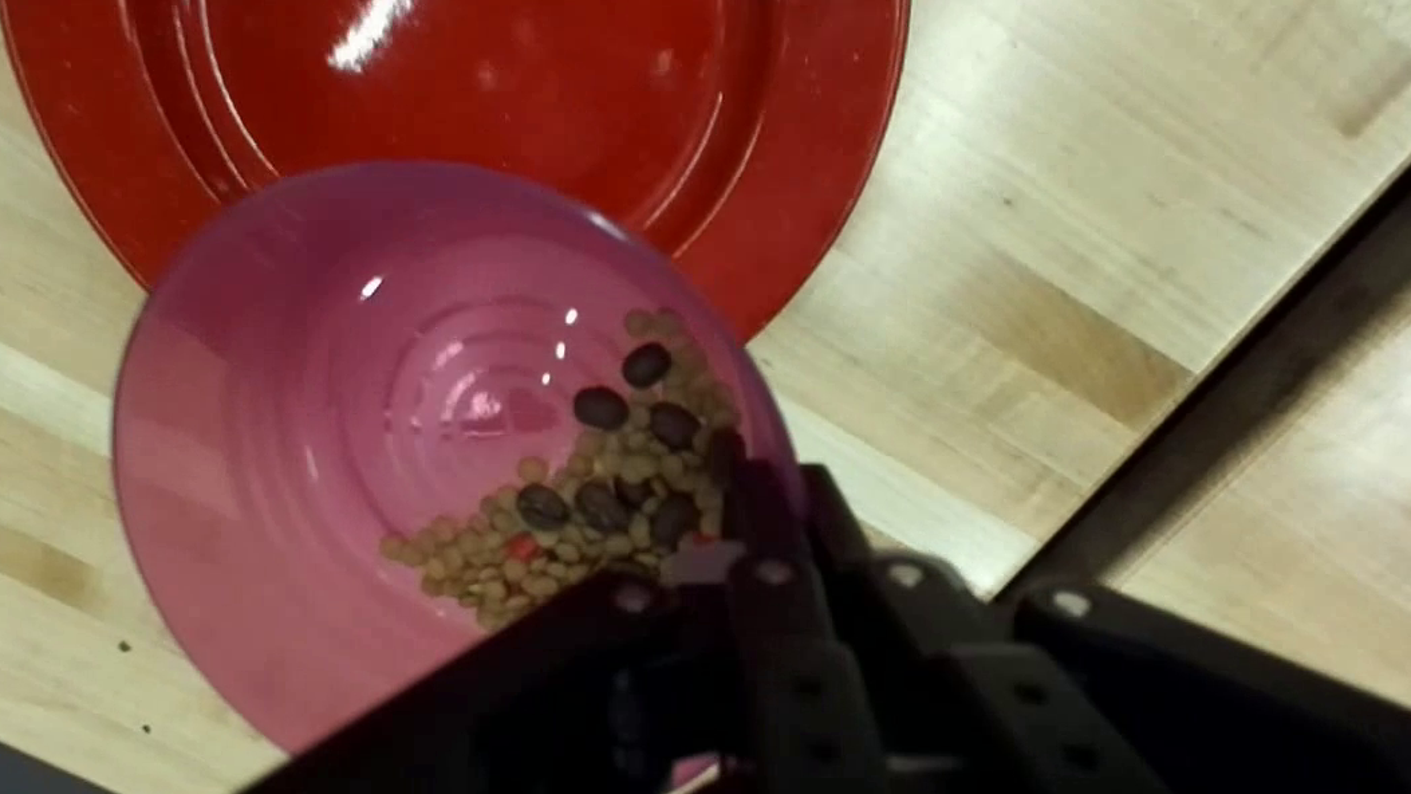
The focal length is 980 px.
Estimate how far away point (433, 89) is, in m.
0.31
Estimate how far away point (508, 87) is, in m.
0.31
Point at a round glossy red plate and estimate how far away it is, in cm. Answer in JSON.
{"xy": [554, 22], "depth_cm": 29.8}
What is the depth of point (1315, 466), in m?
0.35
